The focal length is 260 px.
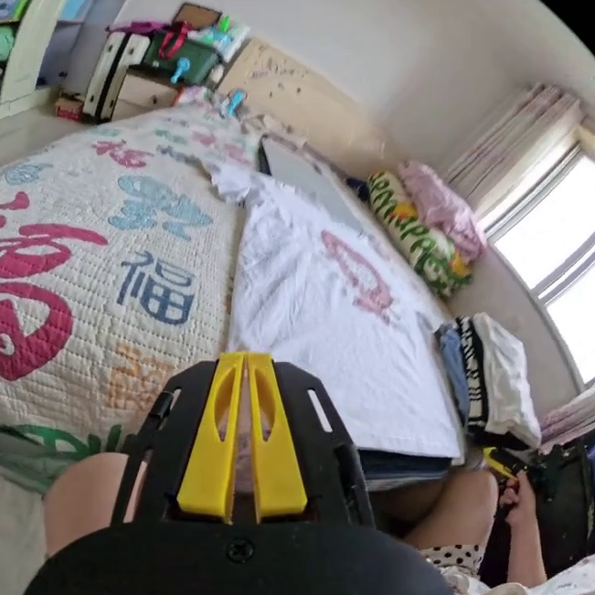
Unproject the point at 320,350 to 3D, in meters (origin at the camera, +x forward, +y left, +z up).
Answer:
(0.424, -0.039, -0.086)

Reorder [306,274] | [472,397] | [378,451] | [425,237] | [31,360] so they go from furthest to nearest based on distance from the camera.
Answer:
[425,237] → [472,397] → [306,274] → [378,451] → [31,360]

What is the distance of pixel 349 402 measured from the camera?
39.6 cm

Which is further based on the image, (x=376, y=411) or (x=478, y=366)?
(x=478, y=366)

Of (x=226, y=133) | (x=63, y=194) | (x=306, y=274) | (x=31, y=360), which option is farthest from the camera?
(x=226, y=133)

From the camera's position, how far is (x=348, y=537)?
4.1cm

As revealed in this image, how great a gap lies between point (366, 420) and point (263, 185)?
721mm

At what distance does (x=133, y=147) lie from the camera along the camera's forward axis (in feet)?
1.74

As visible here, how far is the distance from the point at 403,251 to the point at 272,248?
174.9cm

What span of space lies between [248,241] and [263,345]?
251 mm

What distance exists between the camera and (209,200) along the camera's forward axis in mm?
561

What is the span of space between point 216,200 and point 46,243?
16.44 inches

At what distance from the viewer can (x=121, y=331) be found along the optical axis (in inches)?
9.13

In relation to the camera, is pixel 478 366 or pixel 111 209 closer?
pixel 111 209

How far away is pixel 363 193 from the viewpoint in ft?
8.58

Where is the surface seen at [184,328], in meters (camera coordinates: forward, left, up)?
(0.282, 0.133, -0.034)

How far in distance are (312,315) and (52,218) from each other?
0.44 meters

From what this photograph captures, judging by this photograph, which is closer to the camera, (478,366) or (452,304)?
(478,366)

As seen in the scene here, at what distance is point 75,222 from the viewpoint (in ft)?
0.86

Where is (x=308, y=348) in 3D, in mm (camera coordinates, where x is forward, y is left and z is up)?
(406, -18, -80)

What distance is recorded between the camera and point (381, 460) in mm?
383

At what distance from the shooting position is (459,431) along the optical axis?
73.8cm

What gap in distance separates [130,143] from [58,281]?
55.4 cm
